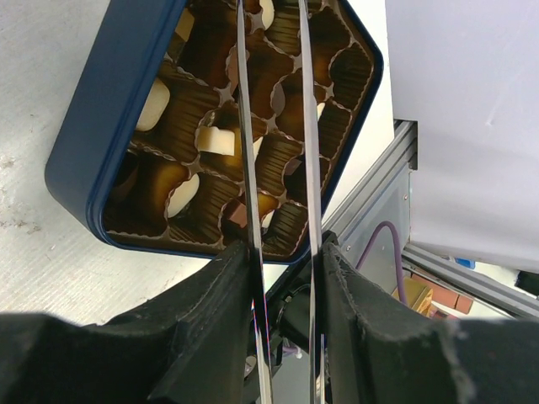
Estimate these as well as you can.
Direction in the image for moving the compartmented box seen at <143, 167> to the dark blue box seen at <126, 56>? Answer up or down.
up

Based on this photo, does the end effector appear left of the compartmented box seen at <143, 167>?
no

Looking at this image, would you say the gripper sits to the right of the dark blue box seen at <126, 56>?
yes

